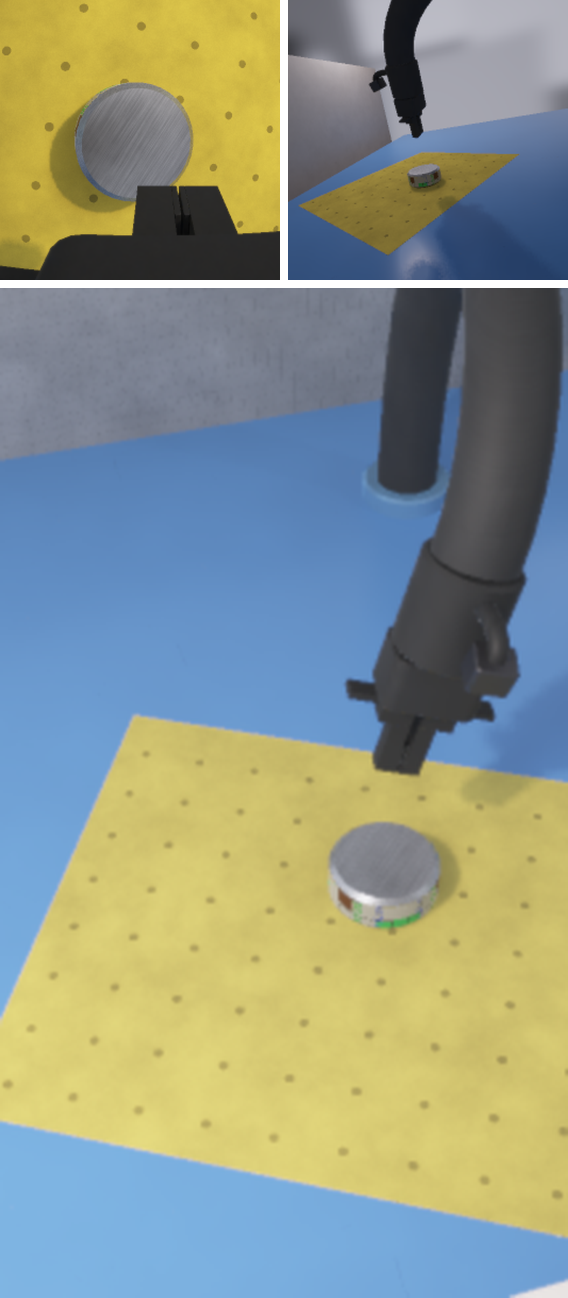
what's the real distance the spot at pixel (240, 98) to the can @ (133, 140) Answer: 11.2 cm.
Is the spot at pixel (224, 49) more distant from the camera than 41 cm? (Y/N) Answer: N.
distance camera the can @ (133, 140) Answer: 21.9 cm.
